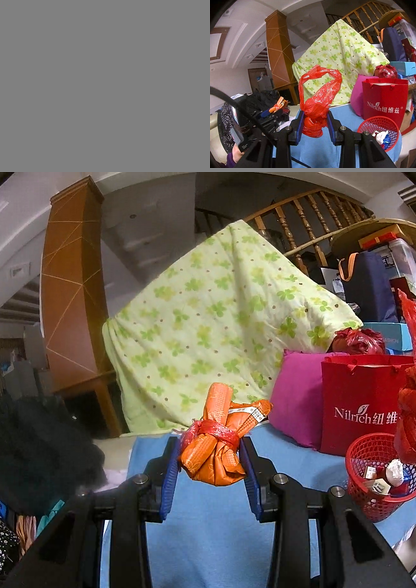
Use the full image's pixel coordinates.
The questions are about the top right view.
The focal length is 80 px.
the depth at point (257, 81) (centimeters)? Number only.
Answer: 383
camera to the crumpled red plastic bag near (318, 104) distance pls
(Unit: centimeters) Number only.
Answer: 11
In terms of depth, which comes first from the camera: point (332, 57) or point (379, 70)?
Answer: point (379, 70)
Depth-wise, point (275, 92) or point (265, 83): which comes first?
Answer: point (275, 92)
